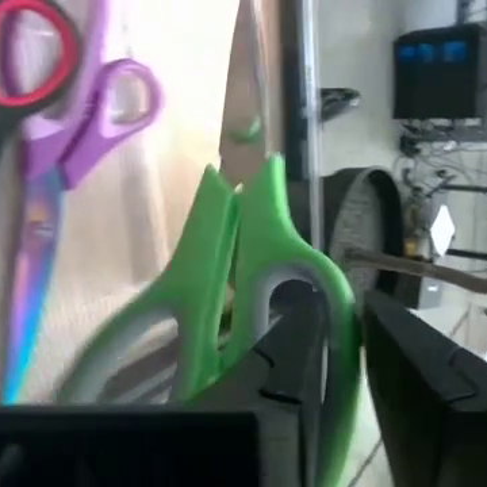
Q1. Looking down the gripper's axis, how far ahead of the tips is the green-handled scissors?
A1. 1.0 cm

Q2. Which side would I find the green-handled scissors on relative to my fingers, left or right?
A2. left

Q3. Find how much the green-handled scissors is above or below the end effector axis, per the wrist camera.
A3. 1.1 cm up

